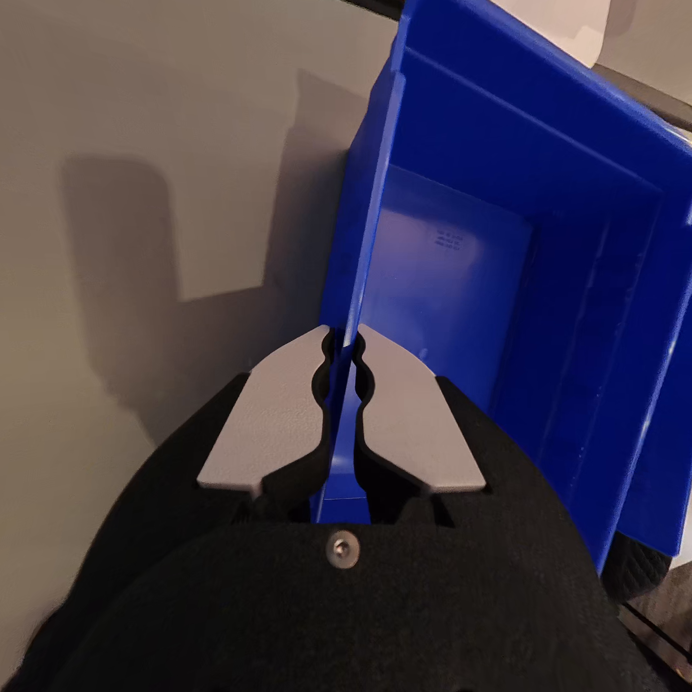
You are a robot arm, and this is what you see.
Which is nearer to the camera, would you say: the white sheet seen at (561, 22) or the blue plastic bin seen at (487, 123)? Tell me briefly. The blue plastic bin, I think.
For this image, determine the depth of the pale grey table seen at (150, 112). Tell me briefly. I'd say 0.162 m.
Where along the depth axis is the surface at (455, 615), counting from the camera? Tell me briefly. 0.043 m, roughly.
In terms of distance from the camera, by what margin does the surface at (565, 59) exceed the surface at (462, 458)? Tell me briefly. That's about 0.054 m.
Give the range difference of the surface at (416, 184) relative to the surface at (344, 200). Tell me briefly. Close to 0.035 m.
